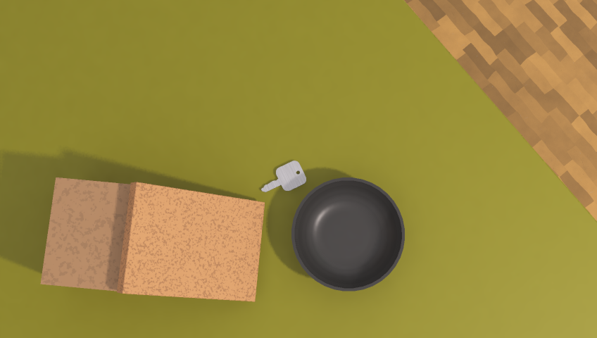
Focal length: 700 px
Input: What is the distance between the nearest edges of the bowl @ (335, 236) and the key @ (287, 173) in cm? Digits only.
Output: 2.4
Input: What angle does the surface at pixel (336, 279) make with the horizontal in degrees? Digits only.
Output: 52
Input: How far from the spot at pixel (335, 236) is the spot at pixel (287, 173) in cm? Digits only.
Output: 8.1
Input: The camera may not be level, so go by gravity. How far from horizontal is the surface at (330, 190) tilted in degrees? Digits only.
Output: 53
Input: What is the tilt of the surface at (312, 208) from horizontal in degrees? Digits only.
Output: 47
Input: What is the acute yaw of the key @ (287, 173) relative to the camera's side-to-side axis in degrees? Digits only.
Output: 26
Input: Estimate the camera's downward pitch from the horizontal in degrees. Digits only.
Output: 82
